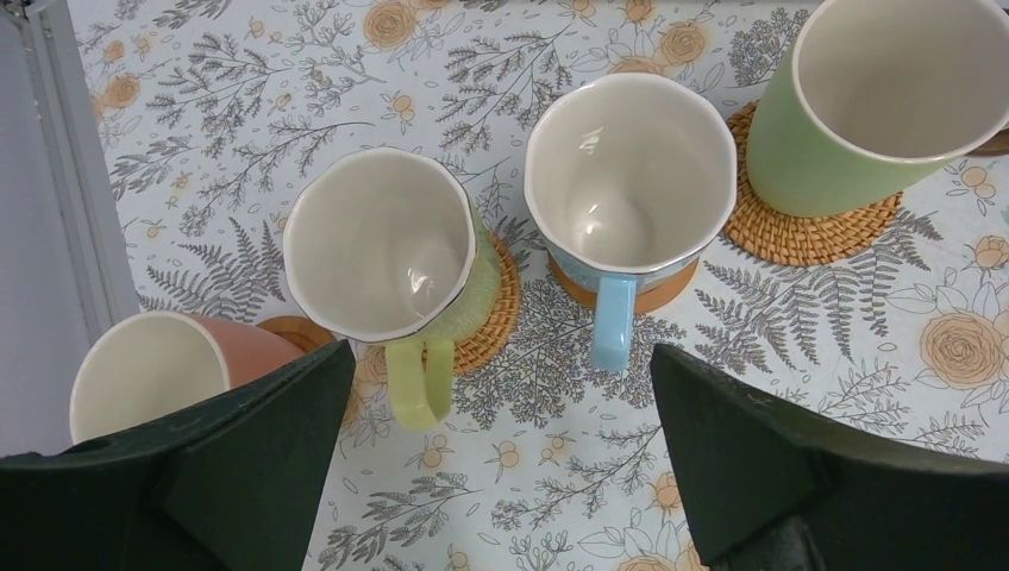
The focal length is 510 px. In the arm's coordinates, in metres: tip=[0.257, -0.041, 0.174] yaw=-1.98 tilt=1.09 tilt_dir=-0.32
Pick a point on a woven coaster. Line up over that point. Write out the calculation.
Woven coaster: pixel (789, 240)
Where the gripper would land: (549, 377)
Offset right in the image ≈ 0.140 m
Offset up in the image ≈ 0.077 m
Image right, in the arm's axes = (cos(yaw), sin(yaw)) = (cos(-1.98), sin(-1.98)) = (-0.398, -0.917)
Image up, in the arm's axes = (-sin(yaw), cos(yaw)) = (0.917, -0.398)
Move = offset right · image right + offset up · image up = 0.140 · (-0.398, -0.917) + 0.077 · (0.917, -0.398) = (0.015, -0.159) m
Target = tip + move = (0.257, -0.041) + (0.015, -0.159) = (0.272, -0.200) m
Length of the move = √(0.015² + (-0.159)²) = 0.160 m
Already lined up (within 0.02 m)? 0.160 ≥ 0.02, so no
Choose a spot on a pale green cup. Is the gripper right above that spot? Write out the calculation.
Pale green cup: pixel (884, 100)
Where the gripper would land: (549, 377)
Offset right in the image ≈ 0.169 m
Offset up in the image ≈ 0.129 m
Image right, in the arm's axes = (cos(yaw), sin(yaw)) = (cos(-1.98), sin(-1.98)) = (-0.398, -0.917)
Image up, in the arm's axes = (-sin(yaw), cos(yaw)) = (0.917, -0.398)
Move = offset right · image right + offset up · image up = 0.169 · (-0.398, -0.917) + 0.129 · (0.917, -0.398) = (0.051, -0.206) m
Target = tip + move = (0.257, -0.041) + (0.051, -0.206) = (0.308, -0.247) m
Length of the move = √(0.051² + (-0.206)²) = 0.212 m
Lined up (within 0.02 m)? 0.212 ≥ 0.02, so no
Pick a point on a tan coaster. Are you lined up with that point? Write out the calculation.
Tan coaster: pixel (299, 330)
Where the gripper would land: (549, 377)
Offset right in the image ≈ -0.162 m
Offset up in the image ≈ 0.030 m
Image right, in the arm's axes = (cos(yaw), sin(yaw)) = (cos(-1.98), sin(-1.98)) = (-0.398, -0.917)
Image up, in the arm's axes = (-sin(yaw), cos(yaw)) = (0.917, -0.398)
Move = offset right · image right + offset up · image up = -0.162 · (-0.398, -0.917) + 0.030 · (0.917, -0.398) = (0.092, 0.137) m
Target = tip + move = (0.257, -0.041) + (0.092, 0.137) = (0.349, 0.096) m
Length of the move = √(0.092² + 0.137²) = 0.165 m
Lined up (within 0.02 m)? 0.165 ≥ 0.02, so no
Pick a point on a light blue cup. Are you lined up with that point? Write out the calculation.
Light blue cup: pixel (632, 148)
Where the gripper would land: (549, 377)
Offset right in the image ≈ 0.048 m
Offset up in the image ≈ 0.106 m
Image right, in the arm's axes = (cos(yaw), sin(yaw)) = (cos(-1.98), sin(-1.98)) = (-0.398, -0.917)
Image up, in the arm's axes = (-sin(yaw), cos(yaw)) = (0.917, -0.398)
Move = offset right · image right + offset up · image up = 0.048 · (-0.398, -0.917) + 0.106 · (0.917, -0.398) = (0.078, -0.086) m
Target = tip + move = (0.257, -0.041) + (0.078, -0.086) = (0.335, -0.127) m
Length of the move = √(0.078² + (-0.086)²) = 0.116 m
Lined up (within 0.02 m)? 0.116 ≥ 0.02, so no
